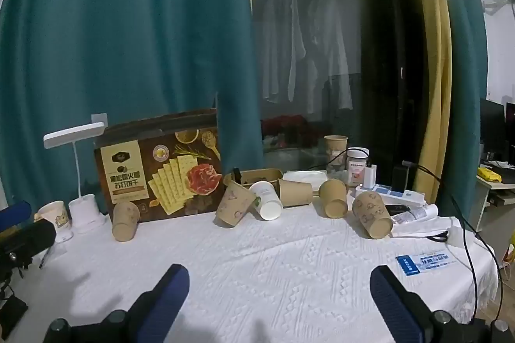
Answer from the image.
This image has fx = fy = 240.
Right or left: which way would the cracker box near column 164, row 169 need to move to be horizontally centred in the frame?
right

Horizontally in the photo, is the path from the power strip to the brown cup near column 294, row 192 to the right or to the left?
left

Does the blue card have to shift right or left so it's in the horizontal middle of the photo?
left

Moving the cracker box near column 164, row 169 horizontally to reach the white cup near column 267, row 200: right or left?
right

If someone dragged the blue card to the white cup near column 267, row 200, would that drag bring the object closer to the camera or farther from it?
farther

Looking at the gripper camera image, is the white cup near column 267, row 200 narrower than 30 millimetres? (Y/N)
N

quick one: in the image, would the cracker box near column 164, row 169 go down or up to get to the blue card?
down

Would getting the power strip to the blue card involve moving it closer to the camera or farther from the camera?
closer

